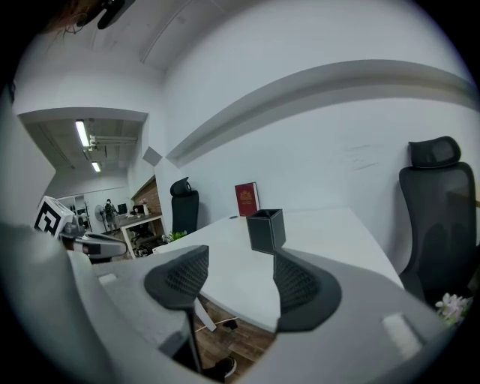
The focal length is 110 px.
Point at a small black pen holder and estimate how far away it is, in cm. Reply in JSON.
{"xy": [265, 224], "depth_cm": 30.0}
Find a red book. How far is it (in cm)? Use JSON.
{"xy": [247, 195], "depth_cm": 73.3}
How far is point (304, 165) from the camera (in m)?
0.576
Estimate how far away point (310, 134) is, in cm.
52.8
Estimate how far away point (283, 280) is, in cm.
7.4
